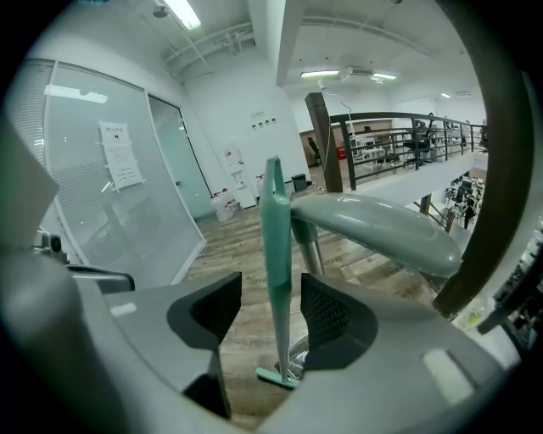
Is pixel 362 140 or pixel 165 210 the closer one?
pixel 165 210

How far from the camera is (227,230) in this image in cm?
184.8

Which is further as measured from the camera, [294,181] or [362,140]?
[362,140]

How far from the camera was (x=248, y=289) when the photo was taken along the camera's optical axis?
81.2cm

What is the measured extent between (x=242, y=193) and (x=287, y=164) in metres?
1.059

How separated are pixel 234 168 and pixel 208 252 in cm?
155.3

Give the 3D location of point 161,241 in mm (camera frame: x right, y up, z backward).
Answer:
(-1105, -304, -1043)

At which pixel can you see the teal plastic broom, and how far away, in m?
(273,245), 0.095 m

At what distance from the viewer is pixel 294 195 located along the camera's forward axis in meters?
2.343

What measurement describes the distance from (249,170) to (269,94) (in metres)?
1.575

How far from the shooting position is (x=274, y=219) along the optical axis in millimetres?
91

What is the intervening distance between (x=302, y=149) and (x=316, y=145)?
255.7 cm

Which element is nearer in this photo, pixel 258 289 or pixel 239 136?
pixel 258 289

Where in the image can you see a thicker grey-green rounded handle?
(383, 230)

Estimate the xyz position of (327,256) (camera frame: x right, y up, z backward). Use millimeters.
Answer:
(403, -330, -860)

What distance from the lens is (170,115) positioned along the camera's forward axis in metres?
1.559

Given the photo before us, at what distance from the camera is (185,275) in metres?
1.131

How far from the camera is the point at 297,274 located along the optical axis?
814mm

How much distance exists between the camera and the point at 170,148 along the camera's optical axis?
160.3cm
